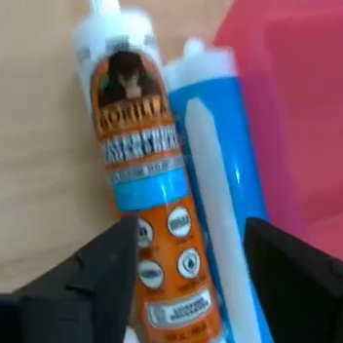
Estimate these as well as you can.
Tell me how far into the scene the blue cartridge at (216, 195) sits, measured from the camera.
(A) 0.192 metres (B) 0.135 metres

(A) 0.192 metres

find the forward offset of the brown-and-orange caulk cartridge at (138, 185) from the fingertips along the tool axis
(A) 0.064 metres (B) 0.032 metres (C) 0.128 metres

(A) 0.064 metres

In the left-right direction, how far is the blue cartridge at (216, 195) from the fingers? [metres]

right: 0.018 metres

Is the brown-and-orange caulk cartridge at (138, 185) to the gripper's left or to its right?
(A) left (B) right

(A) left

